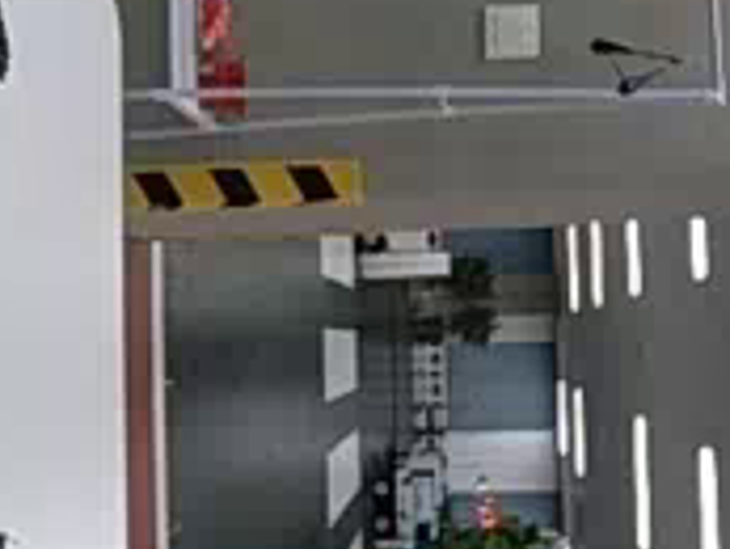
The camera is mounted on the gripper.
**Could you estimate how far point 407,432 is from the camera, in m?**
About 11.20 m from the camera.

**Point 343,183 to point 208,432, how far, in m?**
That's roughly 1.99 m.

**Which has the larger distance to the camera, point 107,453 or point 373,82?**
Point 373,82 is further.

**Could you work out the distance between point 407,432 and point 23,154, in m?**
My estimate is 10.93 m.

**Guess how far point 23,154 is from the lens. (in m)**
Point 23,154 sits about 0.49 m away.

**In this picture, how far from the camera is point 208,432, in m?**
The depth is 3.84 m.

